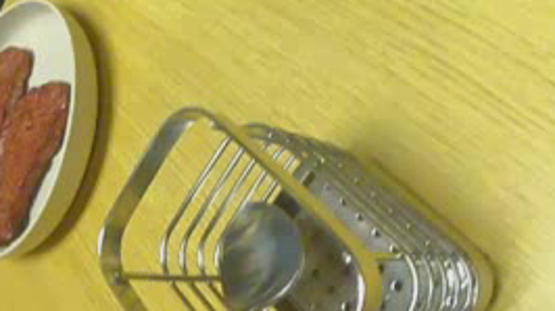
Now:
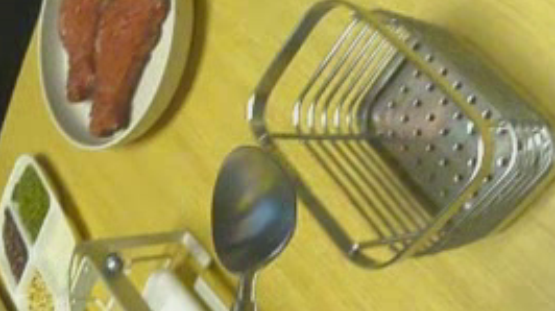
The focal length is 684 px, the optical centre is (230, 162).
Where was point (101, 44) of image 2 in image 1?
[4, 146]
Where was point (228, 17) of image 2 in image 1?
[130, 125]
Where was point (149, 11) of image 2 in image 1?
[53, 113]
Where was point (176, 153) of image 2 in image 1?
[67, 271]
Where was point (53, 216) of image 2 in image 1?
out of view
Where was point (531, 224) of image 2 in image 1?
out of view
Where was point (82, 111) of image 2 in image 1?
out of view
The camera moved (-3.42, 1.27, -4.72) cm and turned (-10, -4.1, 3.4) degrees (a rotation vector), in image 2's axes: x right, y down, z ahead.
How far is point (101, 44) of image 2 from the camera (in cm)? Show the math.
Match in image 1: (4, 146)
Lens distortion: too large to triangulate
Depth by eye ≈ 54.6 cm
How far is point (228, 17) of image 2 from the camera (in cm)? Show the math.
Match in image 1: (130, 125)
Lens distortion: too large to triangulate
Depth by eye ≈ 45.8 cm
